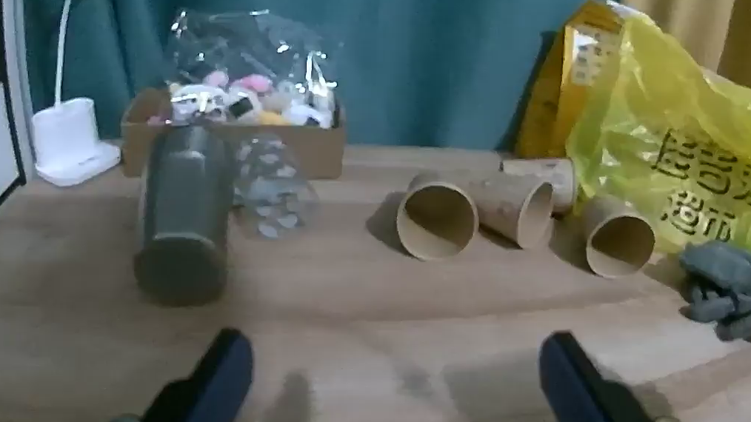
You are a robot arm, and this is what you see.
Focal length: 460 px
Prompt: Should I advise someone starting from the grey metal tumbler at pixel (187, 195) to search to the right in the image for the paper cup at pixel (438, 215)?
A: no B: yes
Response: B: yes

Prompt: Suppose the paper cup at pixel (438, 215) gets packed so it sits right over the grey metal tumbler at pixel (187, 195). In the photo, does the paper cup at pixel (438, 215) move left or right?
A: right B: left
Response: B: left

